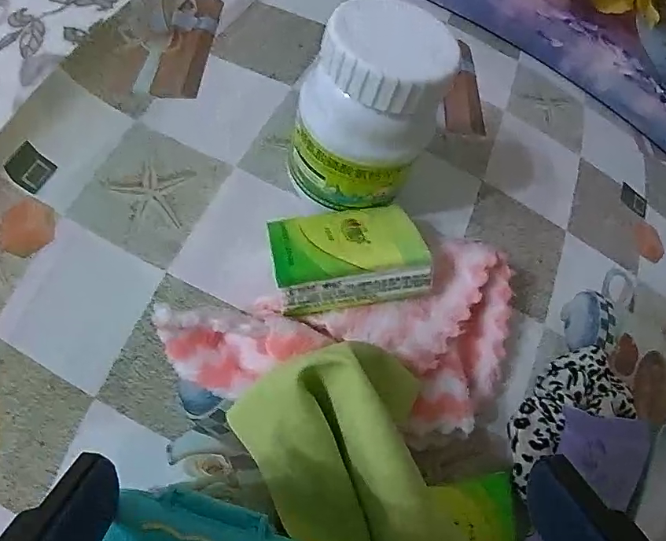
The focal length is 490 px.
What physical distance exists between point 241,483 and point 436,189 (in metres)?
0.184

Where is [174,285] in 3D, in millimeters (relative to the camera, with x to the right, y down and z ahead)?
(-73, 6, 216)

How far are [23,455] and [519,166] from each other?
12.39 inches

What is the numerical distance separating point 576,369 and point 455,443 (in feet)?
0.234

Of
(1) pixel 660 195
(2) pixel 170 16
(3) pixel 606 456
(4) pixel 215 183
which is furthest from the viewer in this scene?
(1) pixel 660 195

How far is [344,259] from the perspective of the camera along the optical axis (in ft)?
0.626

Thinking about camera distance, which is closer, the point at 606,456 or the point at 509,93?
the point at 606,456

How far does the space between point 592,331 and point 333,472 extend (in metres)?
0.183

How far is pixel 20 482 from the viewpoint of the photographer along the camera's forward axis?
6.45 inches

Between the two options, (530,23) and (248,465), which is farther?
(530,23)

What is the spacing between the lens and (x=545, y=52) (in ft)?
1.076

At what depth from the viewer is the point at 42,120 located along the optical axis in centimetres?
21.4

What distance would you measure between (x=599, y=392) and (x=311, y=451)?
0.474 feet

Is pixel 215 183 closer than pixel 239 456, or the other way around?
pixel 239 456

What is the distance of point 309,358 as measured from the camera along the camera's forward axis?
0.148 meters

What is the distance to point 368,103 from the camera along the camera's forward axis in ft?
0.543

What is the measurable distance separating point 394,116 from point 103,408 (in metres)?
0.170

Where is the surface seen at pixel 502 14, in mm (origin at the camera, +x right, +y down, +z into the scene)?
(131, -201, 321)

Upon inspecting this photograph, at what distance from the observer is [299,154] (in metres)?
0.213

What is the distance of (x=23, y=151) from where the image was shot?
0.208m

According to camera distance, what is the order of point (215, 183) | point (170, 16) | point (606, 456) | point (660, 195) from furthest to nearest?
point (660, 195)
point (170, 16)
point (215, 183)
point (606, 456)

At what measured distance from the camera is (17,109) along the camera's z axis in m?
0.203

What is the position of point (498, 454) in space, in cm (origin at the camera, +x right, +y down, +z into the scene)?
(8.2, 8.9, 21.6)
